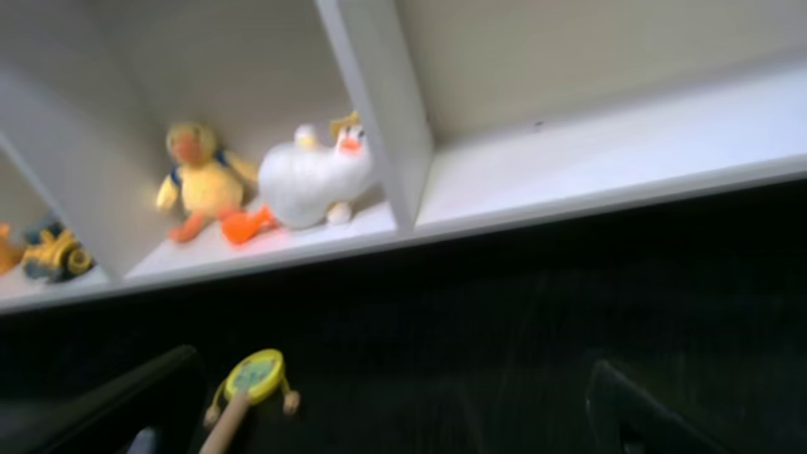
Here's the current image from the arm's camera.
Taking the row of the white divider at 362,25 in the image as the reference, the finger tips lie below it.
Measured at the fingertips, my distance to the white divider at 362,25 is 26.1 cm.
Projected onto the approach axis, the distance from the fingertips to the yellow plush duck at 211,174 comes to 34.5 cm.
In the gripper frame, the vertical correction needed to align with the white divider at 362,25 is 6.4 cm up.
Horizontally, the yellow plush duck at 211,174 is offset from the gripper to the left.
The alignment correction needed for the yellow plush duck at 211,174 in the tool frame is 21.3 cm left and 8.4 cm down.
